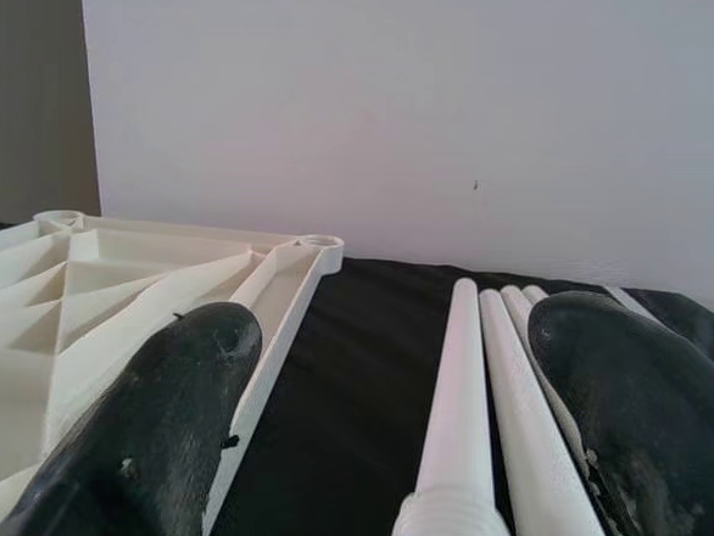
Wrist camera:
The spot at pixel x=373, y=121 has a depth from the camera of 62 cm.
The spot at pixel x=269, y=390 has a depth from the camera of 33 cm.
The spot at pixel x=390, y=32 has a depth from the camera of 59 cm.
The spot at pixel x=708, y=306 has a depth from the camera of 63 cm.
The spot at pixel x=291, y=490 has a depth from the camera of 25 cm.
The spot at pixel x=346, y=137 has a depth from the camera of 63 cm.
